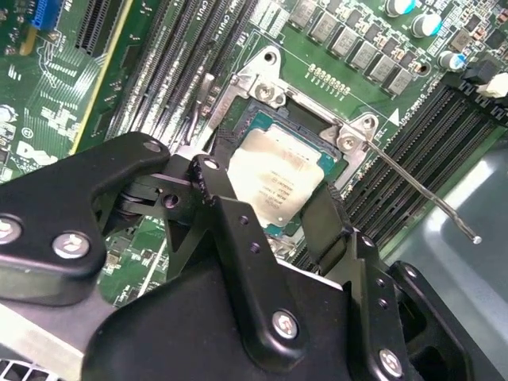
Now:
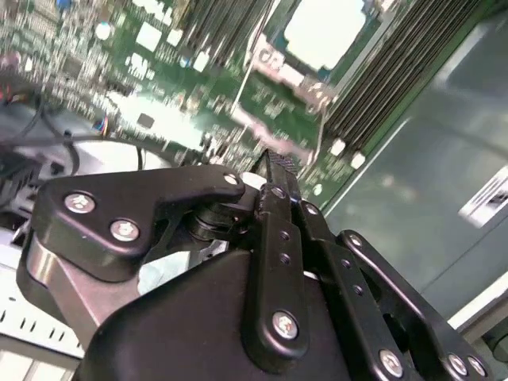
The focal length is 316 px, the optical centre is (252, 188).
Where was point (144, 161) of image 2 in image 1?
hidden
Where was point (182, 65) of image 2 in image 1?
hidden
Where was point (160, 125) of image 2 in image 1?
hidden
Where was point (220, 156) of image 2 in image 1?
hidden
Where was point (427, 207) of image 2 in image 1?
out of view
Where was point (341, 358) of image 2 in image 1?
on the gripper
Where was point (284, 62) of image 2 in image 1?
hidden
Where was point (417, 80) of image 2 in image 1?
[401, 225]
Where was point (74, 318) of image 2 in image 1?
on the gripper
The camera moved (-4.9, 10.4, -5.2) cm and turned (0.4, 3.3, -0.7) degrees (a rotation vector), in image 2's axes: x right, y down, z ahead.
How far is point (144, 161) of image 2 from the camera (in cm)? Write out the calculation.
In image 1: hidden, so can't triangulate
Depth ≈ 26.1 cm
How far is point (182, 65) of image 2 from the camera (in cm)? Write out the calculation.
In image 1: hidden, so can't triangulate
Depth ≈ 22.0 cm
